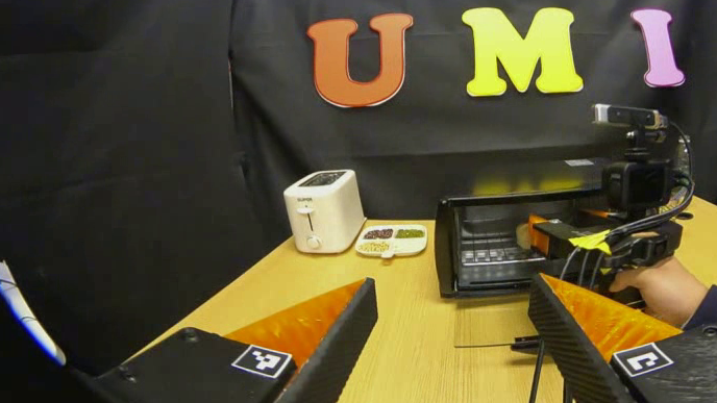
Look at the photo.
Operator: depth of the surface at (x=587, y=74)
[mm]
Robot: Relative to the camera, the surface at (x=587, y=74) sits at a depth of 651 millimeters.
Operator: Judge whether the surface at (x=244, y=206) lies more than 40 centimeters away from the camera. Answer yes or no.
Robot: yes
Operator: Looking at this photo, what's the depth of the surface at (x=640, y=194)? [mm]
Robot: From the viewpoint of this photo, the surface at (x=640, y=194) is 242 millimeters away.
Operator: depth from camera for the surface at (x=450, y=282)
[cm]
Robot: The distance from the camera to the surface at (x=450, y=282) is 45.0 centimeters.
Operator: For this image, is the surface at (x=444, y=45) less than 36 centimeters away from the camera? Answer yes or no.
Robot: no
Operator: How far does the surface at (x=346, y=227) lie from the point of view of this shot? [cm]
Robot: The surface at (x=346, y=227) appears at a camera distance of 67.9 centimeters.
